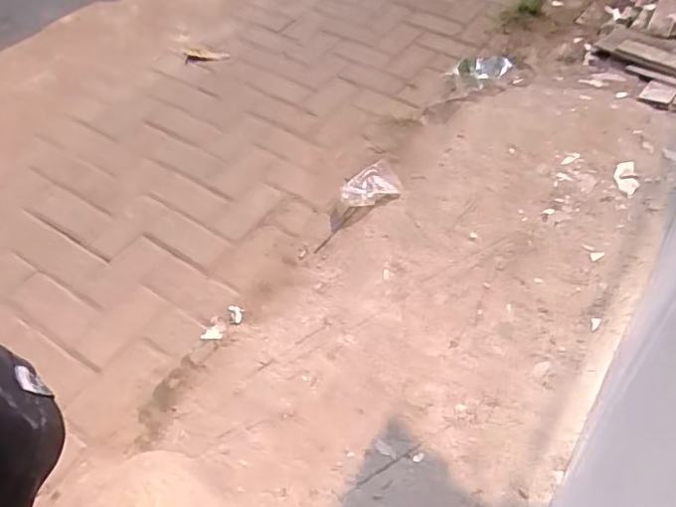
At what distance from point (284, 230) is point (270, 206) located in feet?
0.28

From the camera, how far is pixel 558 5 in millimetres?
2114

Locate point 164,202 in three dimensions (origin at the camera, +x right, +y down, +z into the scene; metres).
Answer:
(-0.445, -0.131, 1.470)

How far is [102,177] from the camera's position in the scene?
154.2cm

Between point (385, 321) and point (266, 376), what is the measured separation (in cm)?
26.5

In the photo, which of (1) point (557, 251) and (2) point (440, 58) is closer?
(1) point (557, 251)

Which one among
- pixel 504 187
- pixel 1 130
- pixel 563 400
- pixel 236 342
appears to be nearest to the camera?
pixel 563 400

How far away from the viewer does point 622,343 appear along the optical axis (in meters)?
1.11

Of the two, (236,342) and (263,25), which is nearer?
(236,342)

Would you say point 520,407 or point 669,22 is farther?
point 669,22

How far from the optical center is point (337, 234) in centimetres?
138.9

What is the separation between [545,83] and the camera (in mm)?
1827

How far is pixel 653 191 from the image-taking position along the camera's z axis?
1418 mm

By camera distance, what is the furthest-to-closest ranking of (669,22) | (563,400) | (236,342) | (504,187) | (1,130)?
(669,22), (1,130), (504,187), (236,342), (563,400)

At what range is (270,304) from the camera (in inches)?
49.77

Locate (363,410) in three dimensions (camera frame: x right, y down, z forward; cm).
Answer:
(4.6, 28.6, 104.7)

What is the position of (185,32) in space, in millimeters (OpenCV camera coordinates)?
(-562, -814, 2110)

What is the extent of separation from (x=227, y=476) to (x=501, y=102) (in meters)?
1.29

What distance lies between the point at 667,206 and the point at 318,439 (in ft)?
3.27

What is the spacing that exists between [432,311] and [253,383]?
1.292 feet

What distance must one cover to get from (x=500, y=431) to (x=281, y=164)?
91.2cm

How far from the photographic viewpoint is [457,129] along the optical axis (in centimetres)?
164.9

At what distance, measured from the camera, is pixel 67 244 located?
1378 millimetres
